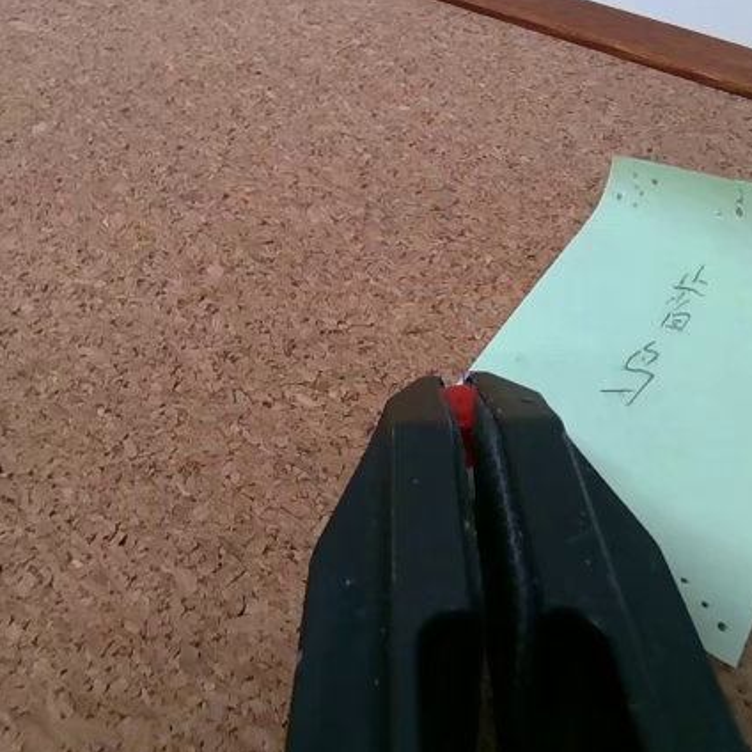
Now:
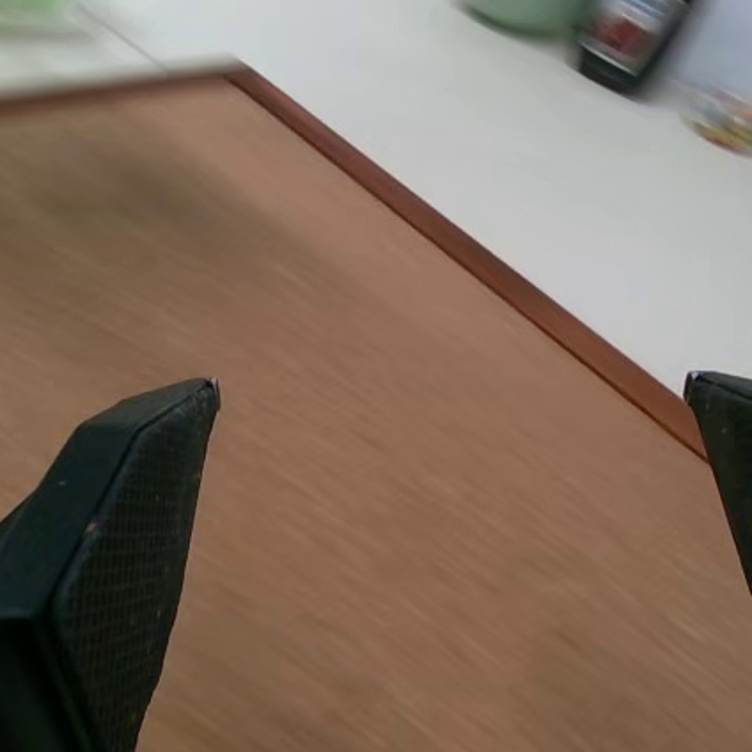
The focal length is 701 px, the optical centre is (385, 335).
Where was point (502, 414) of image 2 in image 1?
[422, 115]
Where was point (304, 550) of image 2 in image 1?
[143, 378]
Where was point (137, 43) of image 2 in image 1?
out of view
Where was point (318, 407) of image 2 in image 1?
[139, 180]
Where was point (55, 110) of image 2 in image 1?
out of view
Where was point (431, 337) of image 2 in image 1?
[298, 52]
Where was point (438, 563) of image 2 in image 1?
[363, 334]
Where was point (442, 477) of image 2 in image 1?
[347, 219]
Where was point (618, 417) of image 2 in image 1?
[591, 76]
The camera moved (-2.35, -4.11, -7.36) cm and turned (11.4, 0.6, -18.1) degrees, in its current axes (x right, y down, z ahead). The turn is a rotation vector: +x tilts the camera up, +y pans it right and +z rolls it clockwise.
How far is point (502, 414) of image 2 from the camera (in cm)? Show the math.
In image 1: (422, 115)
Lens distortion: small
Without the rotation = (422, 115) rotated by (-11.4, -0.6, 18.1) degrees = (456, 279)
Parallax in y = 279 - 414 = -135 px
Pixels from centre = 279 - 335 = -56 px
Depth = (focal length * move down - pixels from centre * move ahead) / parallax = (701 * (-4.11) - (-56) * (-7.36)) / (-135) = (-2881.11 - 412.16) / (-135) = -3293.27 / (-135) = 24.4 cm
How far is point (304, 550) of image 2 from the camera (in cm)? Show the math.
In image 1: (143, 378)
Lens distortion: small
Without the rotation = (143, 378) rotated by (-11.4, -0.6, 18.1) degrees = (106, 438)
Parallax in x = 106 - 304 = -198 px
Pixels from centre = 106 - 385 = -279 px
Depth = (focal length * move right - pixels from centre * move ahead) / parallax = (701 * (-2.35) - (-279) * (-7.36)) / (-198) = (-1647.35 - 2053.44) / (-198) = -3700.79 / (-198) = 18.7 cm
